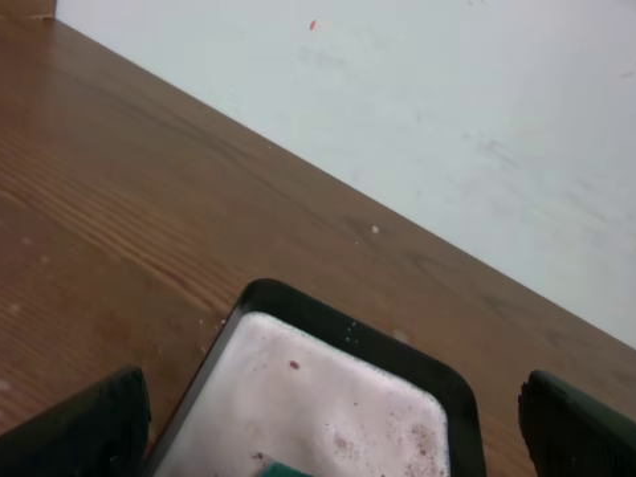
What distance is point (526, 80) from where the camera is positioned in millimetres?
496

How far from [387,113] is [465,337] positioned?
29.4 cm

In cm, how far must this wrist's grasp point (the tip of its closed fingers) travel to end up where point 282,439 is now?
18.3

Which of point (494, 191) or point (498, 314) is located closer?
point (498, 314)

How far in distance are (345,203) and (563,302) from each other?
353 millimetres

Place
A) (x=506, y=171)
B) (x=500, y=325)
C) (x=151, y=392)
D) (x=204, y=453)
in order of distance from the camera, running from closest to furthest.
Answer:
(x=204, y=453) → (x=151, y=392) → (x=500, y=325) → (x=506, y=171)

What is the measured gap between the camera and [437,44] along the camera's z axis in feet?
1.649

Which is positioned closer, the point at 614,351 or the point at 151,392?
the point at 151,392

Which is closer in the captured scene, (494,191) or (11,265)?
(11,265)

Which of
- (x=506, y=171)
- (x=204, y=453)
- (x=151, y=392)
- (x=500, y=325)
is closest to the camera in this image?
(x=204, y=453)

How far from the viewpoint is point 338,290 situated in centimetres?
40.8

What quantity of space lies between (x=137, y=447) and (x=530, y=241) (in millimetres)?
591

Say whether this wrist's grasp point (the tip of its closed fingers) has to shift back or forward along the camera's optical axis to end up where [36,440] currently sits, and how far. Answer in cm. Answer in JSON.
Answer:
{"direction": "back", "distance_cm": 3.2}

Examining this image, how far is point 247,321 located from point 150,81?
42.8cm

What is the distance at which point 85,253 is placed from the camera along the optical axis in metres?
0.313

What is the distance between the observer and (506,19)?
0.475 m

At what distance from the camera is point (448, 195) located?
1.901ft

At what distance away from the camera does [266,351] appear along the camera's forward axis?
29.9cm

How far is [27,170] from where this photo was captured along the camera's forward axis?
353 mm

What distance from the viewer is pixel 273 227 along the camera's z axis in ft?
1.458

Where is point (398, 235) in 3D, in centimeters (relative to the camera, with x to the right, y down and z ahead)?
(10.5, -0.4, 55.5)

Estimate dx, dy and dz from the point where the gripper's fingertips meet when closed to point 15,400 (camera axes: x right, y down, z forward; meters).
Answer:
(-0.155, 0.048, 0.126)

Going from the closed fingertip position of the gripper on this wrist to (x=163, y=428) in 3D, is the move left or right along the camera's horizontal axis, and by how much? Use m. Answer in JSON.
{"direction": "left", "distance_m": 0.081}

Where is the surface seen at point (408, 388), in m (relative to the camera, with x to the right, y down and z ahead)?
(0.070, 0.115, 0.326)

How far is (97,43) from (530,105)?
58.3 centimetres

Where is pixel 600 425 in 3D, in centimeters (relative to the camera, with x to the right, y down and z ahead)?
(4.6, 3.0, 6.7)

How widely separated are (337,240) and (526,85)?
292mm
